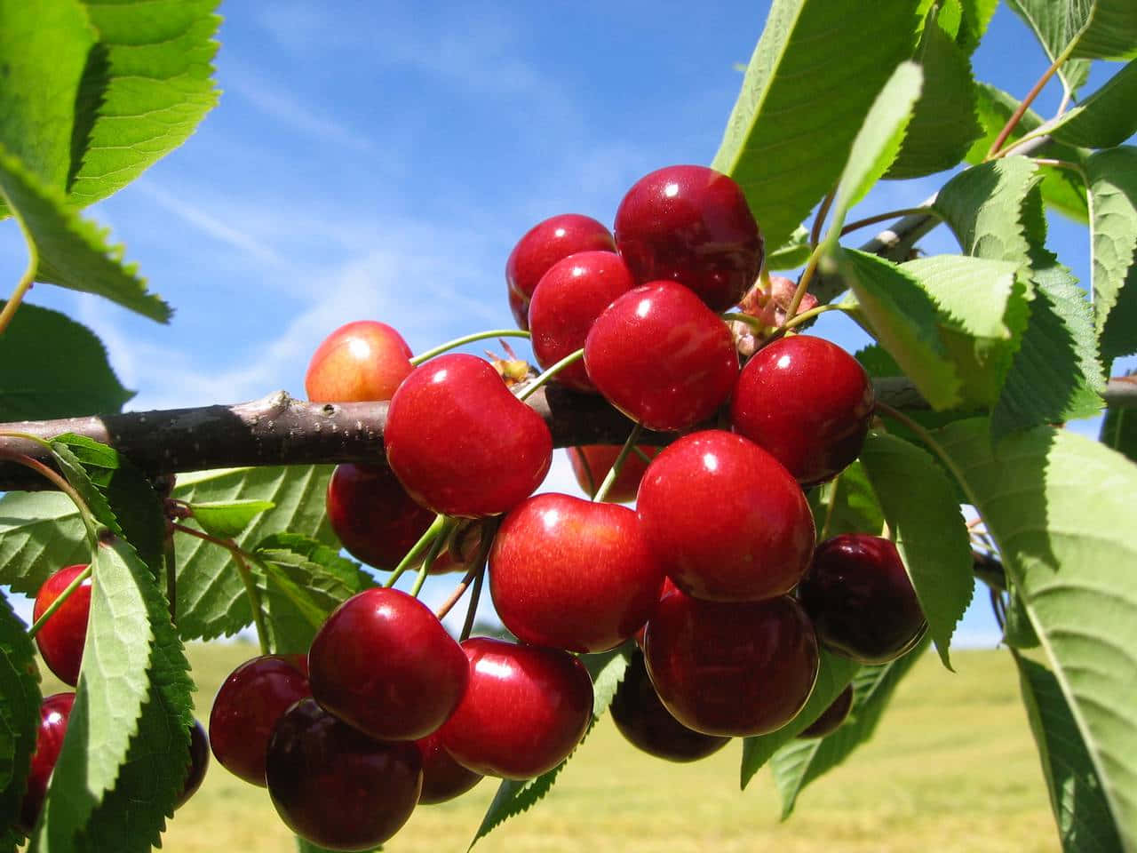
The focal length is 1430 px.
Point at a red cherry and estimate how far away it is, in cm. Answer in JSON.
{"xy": [725, 519], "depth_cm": 18.9}
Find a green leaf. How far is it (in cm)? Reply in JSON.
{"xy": [925, 530], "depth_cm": 21.0}
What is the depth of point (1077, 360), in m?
0.20
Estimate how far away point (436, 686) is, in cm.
19.8
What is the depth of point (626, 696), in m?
0.24
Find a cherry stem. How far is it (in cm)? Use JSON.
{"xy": [467, 340], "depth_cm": 26.5}
